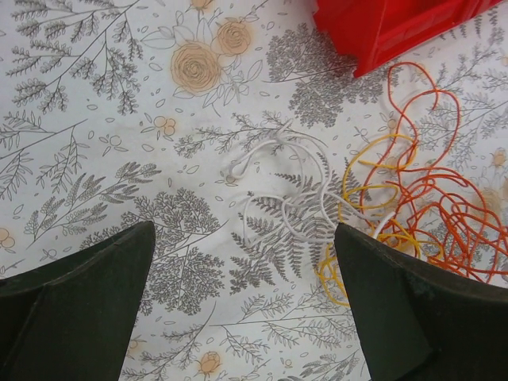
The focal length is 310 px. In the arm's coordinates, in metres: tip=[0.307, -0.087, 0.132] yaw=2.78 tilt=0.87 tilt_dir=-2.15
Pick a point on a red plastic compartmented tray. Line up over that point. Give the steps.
Red plastic compartmented tray: at (375, 31)
Going straight down, the gripper lands at: (212, 210)
Gap right in the image ≈ 0.106 m
Gap up in the image ≈ 0.131 m
Image right, in the arm's axes = (cos(yaw), sin(yaw)) = (cos(2.78), sin(2.78)) = (-0.935, 0.354)
Image up, in the arm's axes = (-sin(yaw), cos(yaw)) = (-0.354, -0.935)
Move = gap right × image right + gap up × image up = 0.106 × (-0.935, 0.354) + 0.131 × (-0.354, -0.935) = (-0.145, -0.085) m
Target = tip + move = (0.307, -0.087) + (-0.145, -0.085) = (0.162, -0.172) m
Distance to move = √((-0.145)² + (-0.085)²) = 0.168 m
Already lined up (within 0.02 m)? 0.168 ≥ 0.02, so no
